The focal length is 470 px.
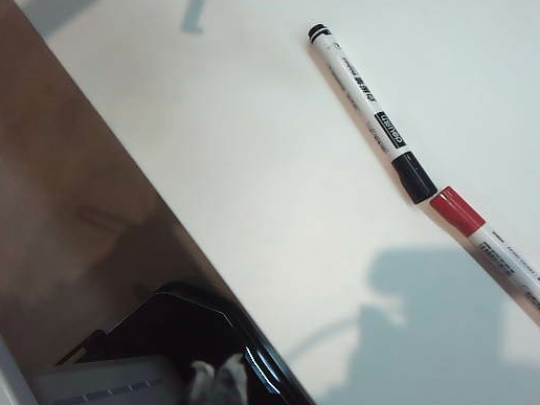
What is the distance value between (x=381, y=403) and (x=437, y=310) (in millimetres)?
67

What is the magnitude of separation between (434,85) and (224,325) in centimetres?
78.6

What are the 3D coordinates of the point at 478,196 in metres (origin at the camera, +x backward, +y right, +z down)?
(-0.307, 0.133, -0.004)

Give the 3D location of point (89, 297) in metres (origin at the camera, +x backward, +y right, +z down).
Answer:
(-1.245, -0.469, 0.247)

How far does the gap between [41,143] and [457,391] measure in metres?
1.350

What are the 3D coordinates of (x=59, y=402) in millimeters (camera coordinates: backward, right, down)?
(-568, -248, 235)

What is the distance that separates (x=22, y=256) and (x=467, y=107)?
130.0cm

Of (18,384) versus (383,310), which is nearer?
(383,310)

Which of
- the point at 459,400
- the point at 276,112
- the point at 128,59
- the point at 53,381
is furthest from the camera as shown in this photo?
the point at 53,381

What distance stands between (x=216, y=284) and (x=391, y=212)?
2.925 feet

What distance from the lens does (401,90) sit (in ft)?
1.079

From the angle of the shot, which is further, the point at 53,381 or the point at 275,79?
the point at 53,381

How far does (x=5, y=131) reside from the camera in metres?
1.397

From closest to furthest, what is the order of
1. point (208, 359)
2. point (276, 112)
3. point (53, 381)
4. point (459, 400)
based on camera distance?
1. point (459, 400)
2. point (276, 112)
3. point (53, 381)
4. point (208, 359)

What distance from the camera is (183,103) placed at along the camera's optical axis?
36.4cm

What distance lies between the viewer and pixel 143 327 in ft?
3.397

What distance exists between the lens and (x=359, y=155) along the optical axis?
328 mm

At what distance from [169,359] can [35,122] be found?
0.823 m

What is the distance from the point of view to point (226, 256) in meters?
0.336

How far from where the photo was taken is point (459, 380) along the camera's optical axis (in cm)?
29.2

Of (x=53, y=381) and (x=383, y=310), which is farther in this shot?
(x=53, y=381)

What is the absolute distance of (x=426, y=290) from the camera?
30.4 cm

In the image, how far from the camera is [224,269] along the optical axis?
0.335 m
